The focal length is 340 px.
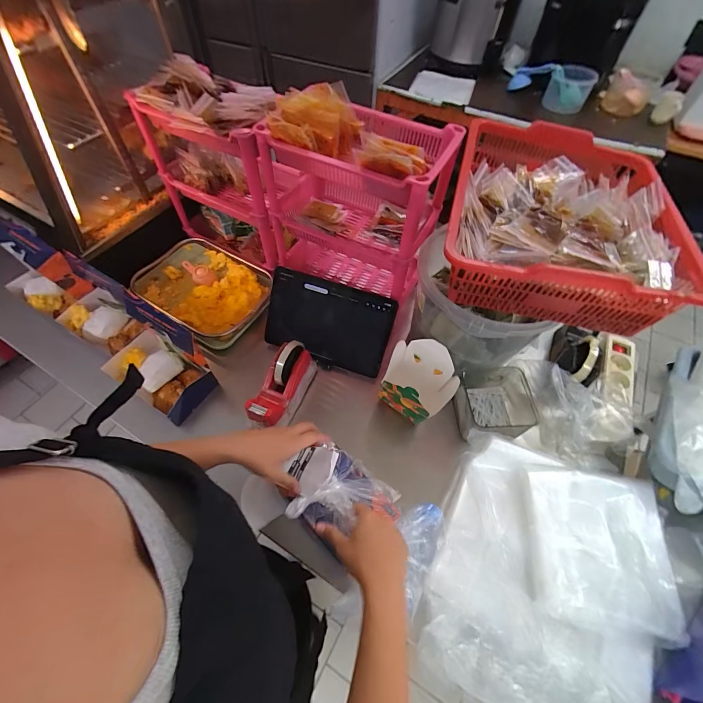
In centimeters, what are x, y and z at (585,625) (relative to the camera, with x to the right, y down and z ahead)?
(32.8, 38.5, 48.0)

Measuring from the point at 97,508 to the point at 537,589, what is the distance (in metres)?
0.56

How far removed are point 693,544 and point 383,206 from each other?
0.77 m

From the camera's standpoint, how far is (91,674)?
0.15 metres

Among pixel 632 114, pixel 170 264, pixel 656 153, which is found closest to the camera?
pixel 170 264

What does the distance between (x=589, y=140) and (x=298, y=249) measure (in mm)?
630

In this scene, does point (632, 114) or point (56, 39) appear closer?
point (56, 39)

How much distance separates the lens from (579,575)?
19.36 inches

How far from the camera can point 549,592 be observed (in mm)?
478

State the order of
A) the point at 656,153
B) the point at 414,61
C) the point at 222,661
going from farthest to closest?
1. the point at 414,61
2. the point at 656,153
3. the point at 222,661

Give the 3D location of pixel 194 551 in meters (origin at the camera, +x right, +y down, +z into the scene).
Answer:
(-0.106, 0.135, 0.224)

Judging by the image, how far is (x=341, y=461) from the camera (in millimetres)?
535

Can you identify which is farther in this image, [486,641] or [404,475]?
[404,475]

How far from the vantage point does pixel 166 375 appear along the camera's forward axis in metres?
0.64

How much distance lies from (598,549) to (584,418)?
0.20m

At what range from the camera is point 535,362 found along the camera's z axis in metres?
0.68

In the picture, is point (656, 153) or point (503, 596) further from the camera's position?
point (656, 153)

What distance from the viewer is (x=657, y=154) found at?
4.391ft

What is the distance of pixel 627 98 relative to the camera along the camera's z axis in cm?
155.1

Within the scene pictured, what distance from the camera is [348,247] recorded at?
66.4cm

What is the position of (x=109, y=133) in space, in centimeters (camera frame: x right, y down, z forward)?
(-50.0, -44.9, 67.9)

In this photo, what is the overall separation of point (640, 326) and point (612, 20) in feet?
6.03

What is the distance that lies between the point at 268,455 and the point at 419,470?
0.983 ft
